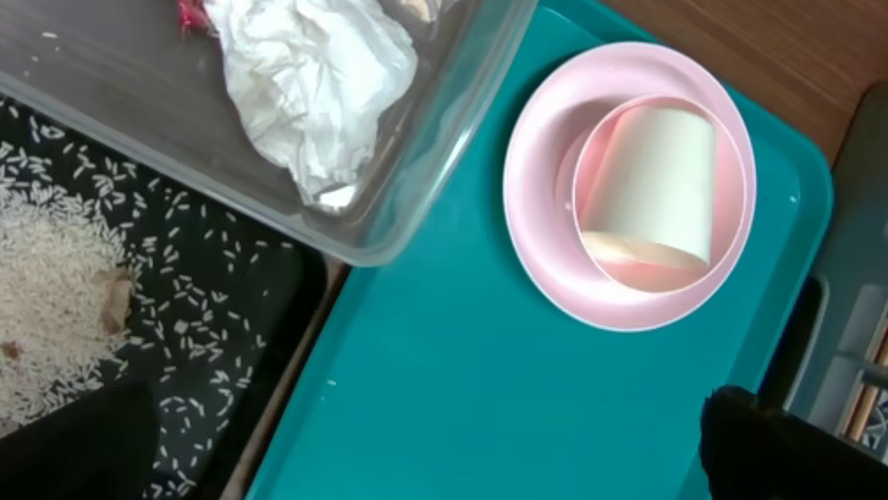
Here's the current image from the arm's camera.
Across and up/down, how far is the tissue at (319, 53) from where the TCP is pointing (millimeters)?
59 mm to the left / 13 mm up
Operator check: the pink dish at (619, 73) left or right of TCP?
right
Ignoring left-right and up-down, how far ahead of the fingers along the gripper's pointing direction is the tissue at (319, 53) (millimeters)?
approximately 230 mm
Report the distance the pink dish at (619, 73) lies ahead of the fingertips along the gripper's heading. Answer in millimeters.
approximately 307 mm
